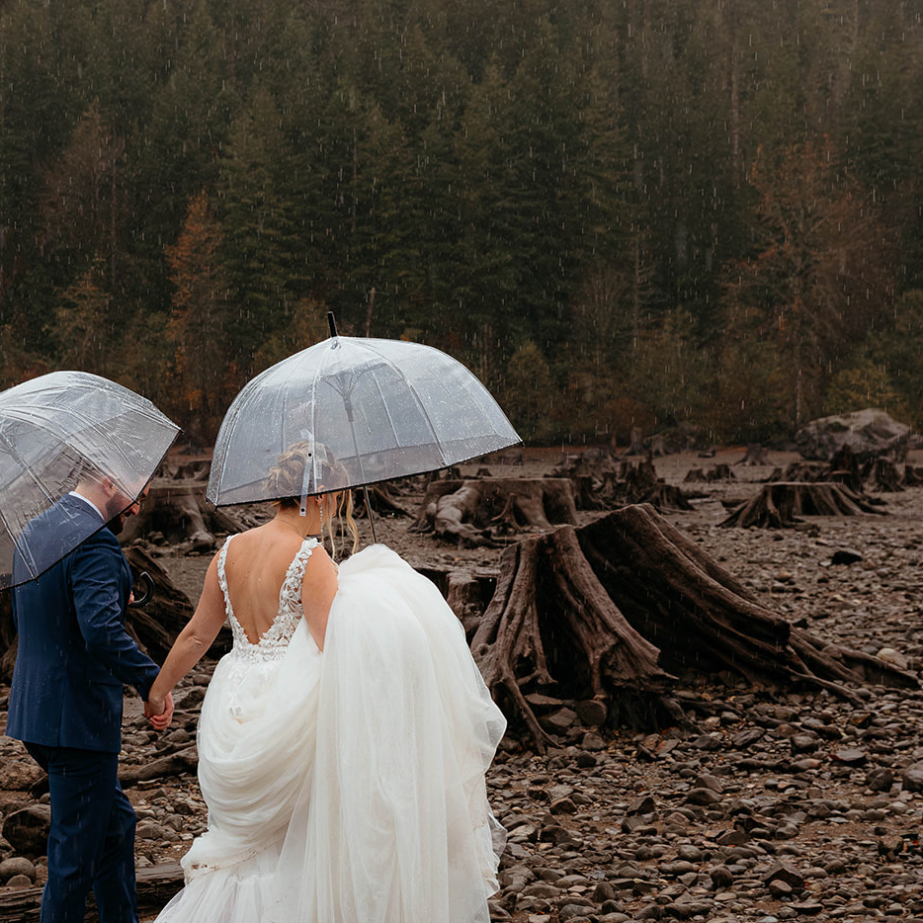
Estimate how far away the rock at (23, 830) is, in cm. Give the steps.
Opposite edges: (31, 805), (31, 857)
Real size ≈ 25.7 cm
Size in the image = 857 − 805 = 52 px
Focal length ≈ 1410 px
Distance = focal length × real size ÷ size in the image = 1410 × 25.7 ÷ 52 = 696.9 cm
